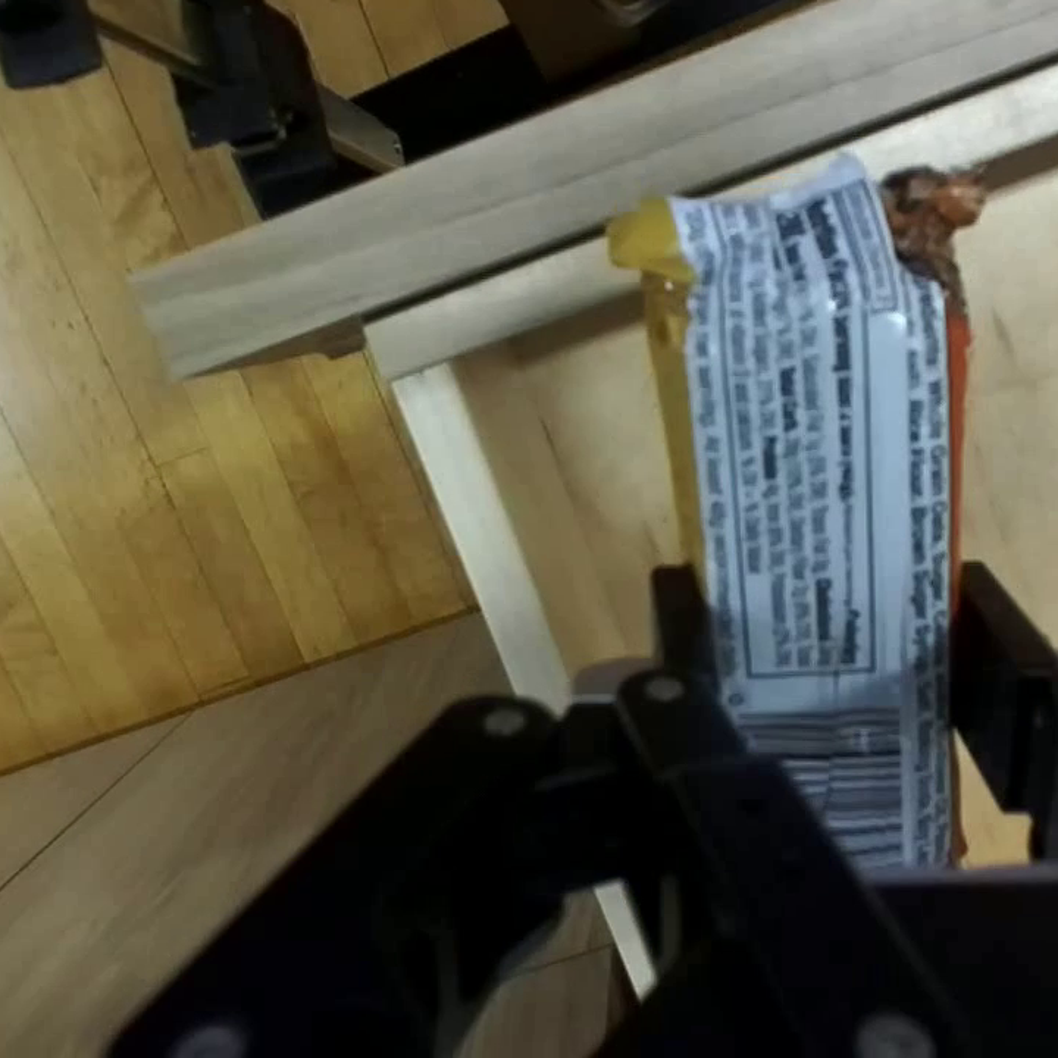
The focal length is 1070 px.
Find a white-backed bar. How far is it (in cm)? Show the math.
Position in the image: (807, 440)
Opposite edges: (691, 561), (955, 495)
Size in the image = √((955 − 691)² + (561 − 495)²) = 272 px
Actual size ≈ 3.6 cm
Distance = focal length × actual size ÷ size in the image = 1070 × 3.6 ÷ 272 = 14.2 cm
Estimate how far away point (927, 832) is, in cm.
15.8
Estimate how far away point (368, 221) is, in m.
0.18
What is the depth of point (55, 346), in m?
1.01
